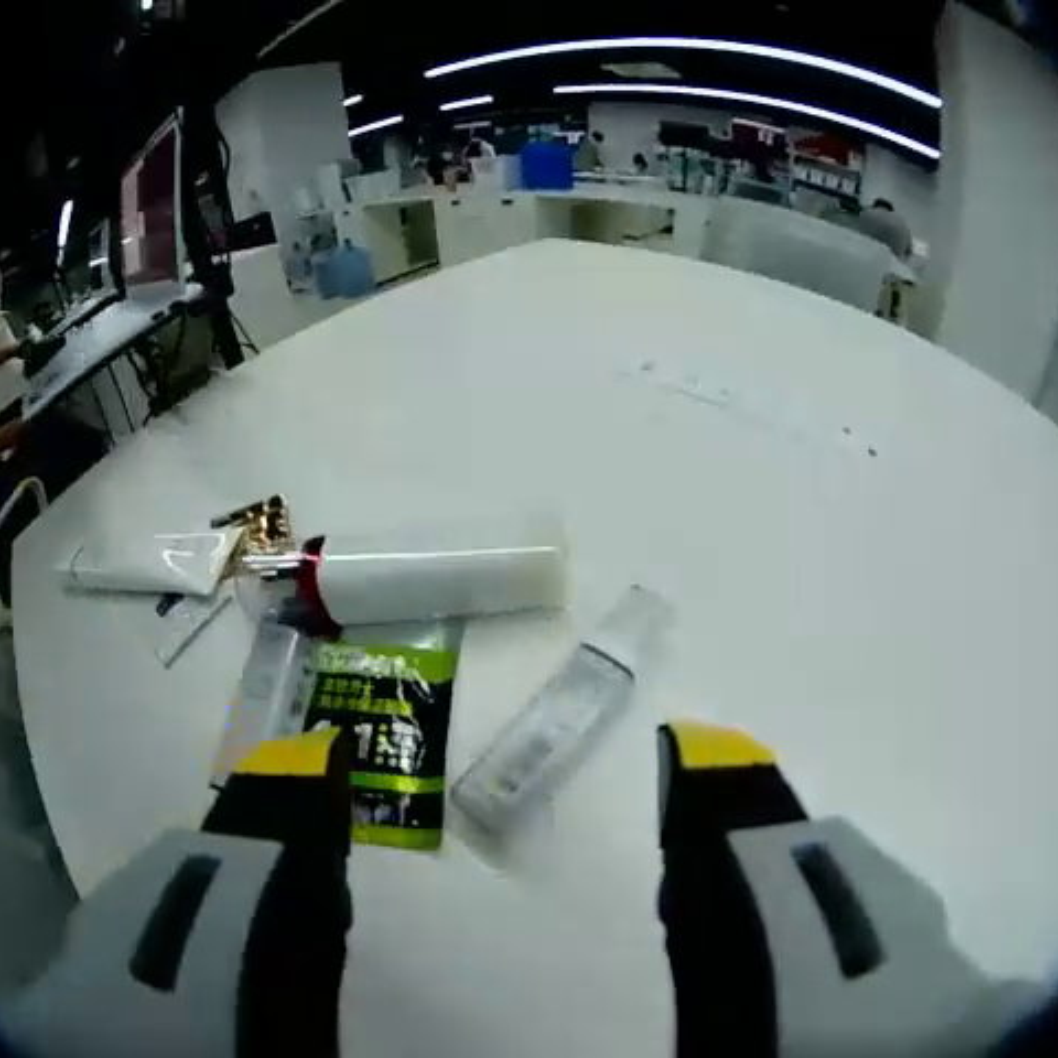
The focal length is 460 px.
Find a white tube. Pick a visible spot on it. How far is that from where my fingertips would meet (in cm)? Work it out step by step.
Where the fingertips would meet: pixel (541, 716), depth ≈ 12.8 cm
White tube: pixel (470, 567), depth ≈ 20.7 cm
Ahead = object depth - fingertip depth = 20.7 - 12.8 = 7.9 cm
Right of the fingertips ≈ -2.6 cm
Down from the fingertips ≈ -3.7 cm
Total distance = √(ahead² + right² + down²) = √(7.9² + (-2.6)² + (-3.7)²) = 9.1 cm
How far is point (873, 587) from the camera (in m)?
0.213
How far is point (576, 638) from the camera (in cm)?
21.7
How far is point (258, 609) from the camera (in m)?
0.241
